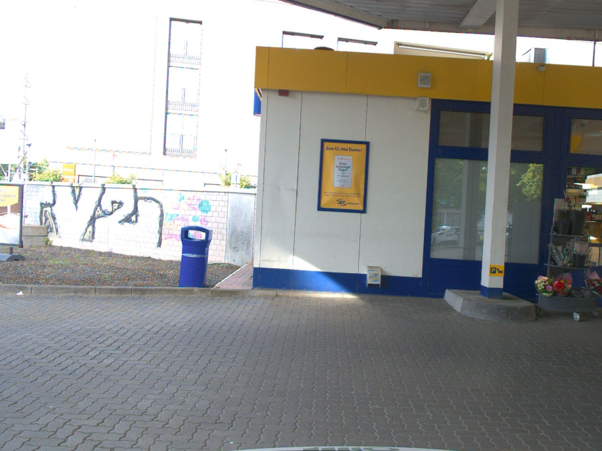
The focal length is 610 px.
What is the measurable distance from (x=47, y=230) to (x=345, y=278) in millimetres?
12511

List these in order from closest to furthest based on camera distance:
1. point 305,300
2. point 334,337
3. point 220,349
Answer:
point 220,349 → point 334,337 → point 305,300

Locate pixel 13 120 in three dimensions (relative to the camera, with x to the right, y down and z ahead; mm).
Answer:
(-8408, -2924, 18015)

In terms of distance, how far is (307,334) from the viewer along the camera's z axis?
686 cm

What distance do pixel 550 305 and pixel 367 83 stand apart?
3995 mm

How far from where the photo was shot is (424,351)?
6256 millimetres

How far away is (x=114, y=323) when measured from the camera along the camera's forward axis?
291 inches

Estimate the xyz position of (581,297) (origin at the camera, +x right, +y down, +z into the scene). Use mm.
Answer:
(3733, 913, 7979)

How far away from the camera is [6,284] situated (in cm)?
968

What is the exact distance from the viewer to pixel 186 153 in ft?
131

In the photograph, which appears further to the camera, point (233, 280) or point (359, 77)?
point (233, 280)

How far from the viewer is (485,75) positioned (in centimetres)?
905

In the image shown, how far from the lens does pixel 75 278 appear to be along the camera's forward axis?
34.0ft

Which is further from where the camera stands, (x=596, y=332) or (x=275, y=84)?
(x=275, y=84)

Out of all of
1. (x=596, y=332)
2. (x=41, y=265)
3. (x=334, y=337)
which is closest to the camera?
(x=334, y=337)

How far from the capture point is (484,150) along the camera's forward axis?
9.20 meters

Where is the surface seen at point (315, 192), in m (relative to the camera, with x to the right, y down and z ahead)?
(0.22, -0.47, 9.23)

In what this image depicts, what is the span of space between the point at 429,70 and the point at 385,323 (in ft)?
12.7

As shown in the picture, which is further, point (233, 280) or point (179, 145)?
point (179, 145)

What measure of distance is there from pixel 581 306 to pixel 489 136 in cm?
279

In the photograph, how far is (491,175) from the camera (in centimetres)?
858

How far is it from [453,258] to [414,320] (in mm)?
1952

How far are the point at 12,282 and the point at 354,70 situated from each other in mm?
6315
